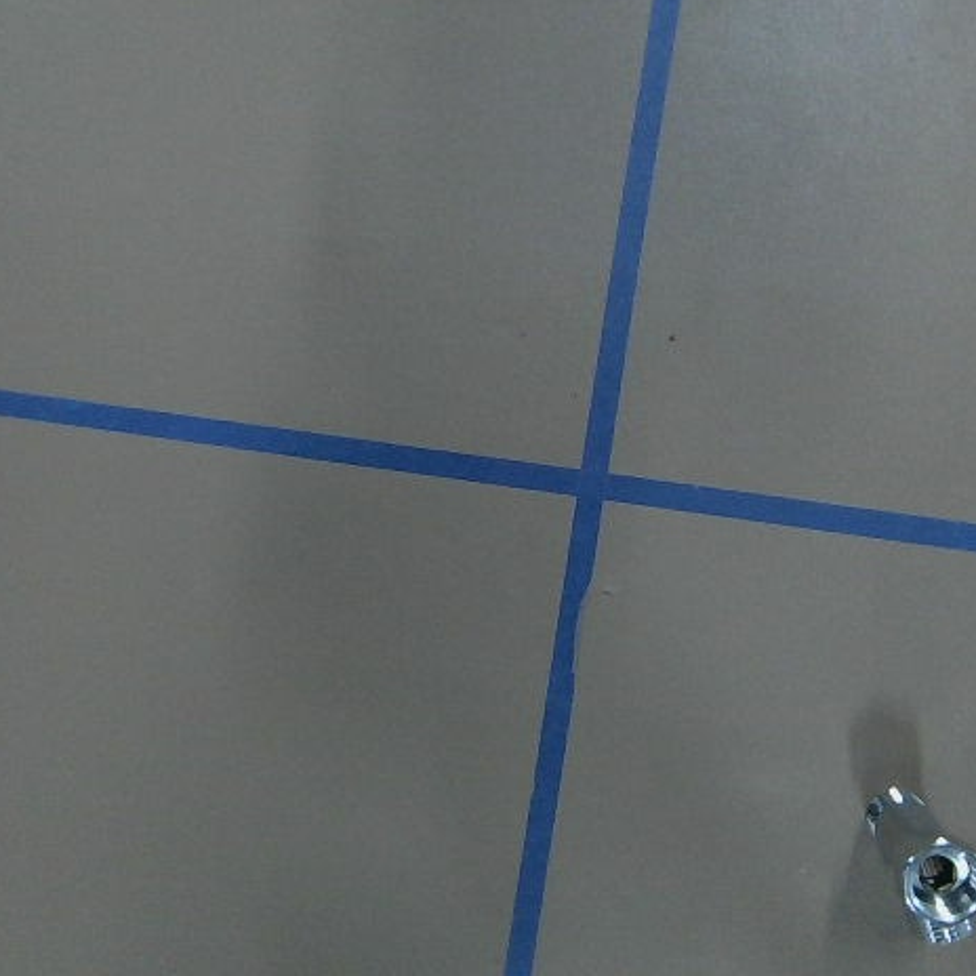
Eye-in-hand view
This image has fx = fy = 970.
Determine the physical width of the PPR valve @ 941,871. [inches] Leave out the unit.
0.9

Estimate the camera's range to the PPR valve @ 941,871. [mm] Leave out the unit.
301

